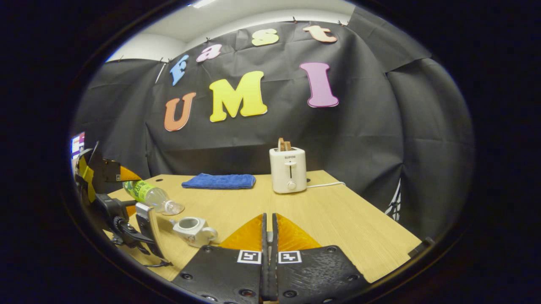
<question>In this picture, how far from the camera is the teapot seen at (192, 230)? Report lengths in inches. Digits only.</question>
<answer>6.6</answer>
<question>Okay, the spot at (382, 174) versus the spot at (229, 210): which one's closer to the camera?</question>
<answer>spot at (229, 210)</answer>
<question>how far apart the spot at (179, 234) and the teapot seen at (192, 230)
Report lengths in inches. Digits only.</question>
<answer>1.3</answer>
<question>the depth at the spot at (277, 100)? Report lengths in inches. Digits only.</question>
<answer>25.7</answer>
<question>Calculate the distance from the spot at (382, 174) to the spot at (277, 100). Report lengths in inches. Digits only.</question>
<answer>28.3</answer>
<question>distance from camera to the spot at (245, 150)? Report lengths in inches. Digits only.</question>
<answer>28.1</answer>
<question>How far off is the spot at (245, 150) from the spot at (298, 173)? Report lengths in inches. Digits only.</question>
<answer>14.4</answer>
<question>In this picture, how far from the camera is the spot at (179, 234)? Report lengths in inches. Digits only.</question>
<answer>6.2</answer>
